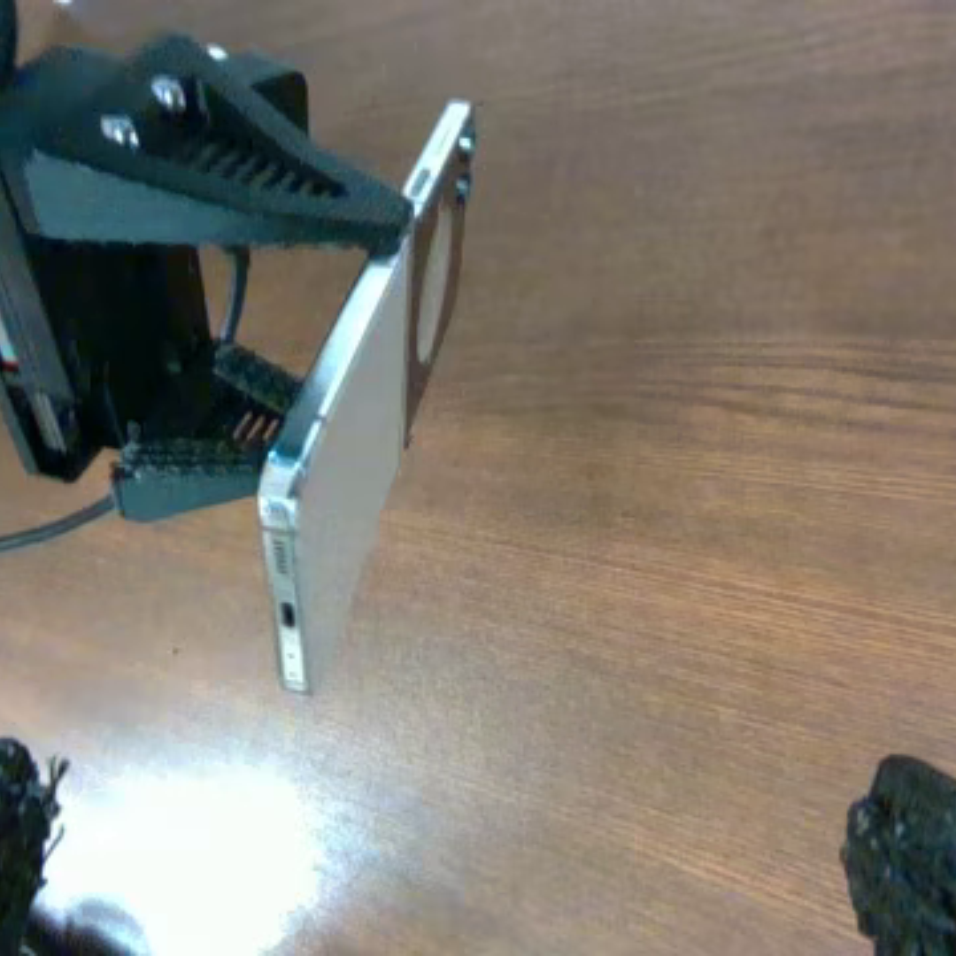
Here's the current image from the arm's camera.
The displacement from the fingertips to the phone in the end-effector frame is two centimetres to the left, zero centimetres up and eight centimetres forward.
